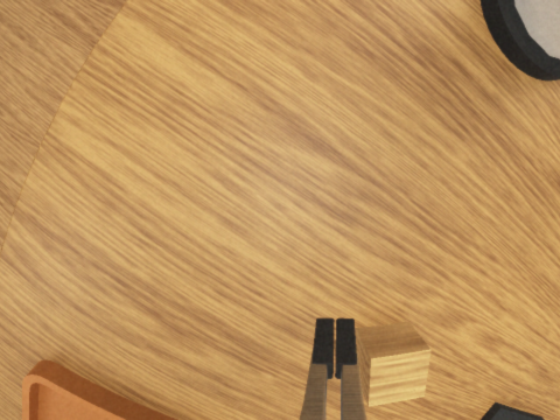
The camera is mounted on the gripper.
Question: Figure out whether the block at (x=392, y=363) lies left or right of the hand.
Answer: right

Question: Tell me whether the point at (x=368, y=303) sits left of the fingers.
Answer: no

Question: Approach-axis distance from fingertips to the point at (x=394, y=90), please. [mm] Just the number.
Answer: 38

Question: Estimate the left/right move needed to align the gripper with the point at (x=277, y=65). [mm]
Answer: 29 to the left

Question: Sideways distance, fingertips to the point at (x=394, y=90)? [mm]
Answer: 30 to the right

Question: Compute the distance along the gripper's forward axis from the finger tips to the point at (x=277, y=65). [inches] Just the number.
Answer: 1.1

